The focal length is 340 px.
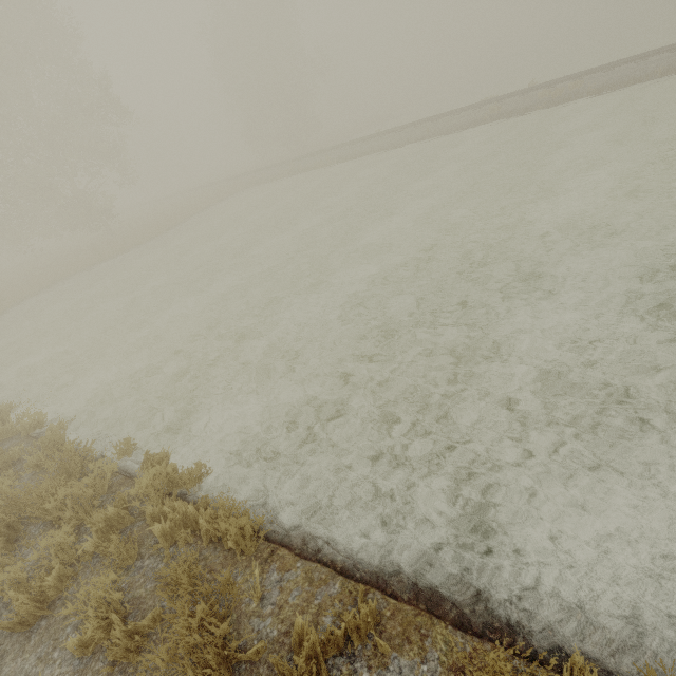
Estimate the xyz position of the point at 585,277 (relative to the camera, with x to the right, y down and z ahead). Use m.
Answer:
(4.79, -1.17, 6.54)

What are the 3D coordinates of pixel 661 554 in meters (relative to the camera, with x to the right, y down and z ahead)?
(2.83, 1.89, 2.96)

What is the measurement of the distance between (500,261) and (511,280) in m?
0.99

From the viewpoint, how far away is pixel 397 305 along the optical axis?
7711 millimetres

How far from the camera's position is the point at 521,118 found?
2066cm

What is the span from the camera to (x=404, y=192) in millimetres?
16000

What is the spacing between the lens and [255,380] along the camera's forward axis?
704 centimetres

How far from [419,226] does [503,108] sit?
1645cm

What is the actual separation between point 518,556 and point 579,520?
0.74 m

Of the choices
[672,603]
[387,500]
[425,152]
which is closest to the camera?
[672,603]

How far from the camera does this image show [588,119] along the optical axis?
668 inches

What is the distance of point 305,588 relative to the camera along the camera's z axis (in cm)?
319

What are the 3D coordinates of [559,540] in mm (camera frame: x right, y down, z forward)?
(2132, 1948, 3256)

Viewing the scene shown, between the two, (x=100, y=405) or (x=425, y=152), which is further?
(x=425, y=152)

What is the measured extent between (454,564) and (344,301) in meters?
6.29

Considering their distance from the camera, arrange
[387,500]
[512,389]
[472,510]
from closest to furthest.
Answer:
1. [472,510]
2. [387,500]
3. [512,389]

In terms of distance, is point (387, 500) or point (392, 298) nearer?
point (387, 500)

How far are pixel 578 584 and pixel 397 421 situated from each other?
8.47 feet

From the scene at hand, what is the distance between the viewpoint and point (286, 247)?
46.3 feet

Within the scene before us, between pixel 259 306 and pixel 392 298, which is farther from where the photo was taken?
pixel 259 306

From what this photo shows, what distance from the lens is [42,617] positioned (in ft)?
11.9

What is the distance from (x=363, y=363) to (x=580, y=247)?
5.55 m

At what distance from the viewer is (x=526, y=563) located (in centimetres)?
316
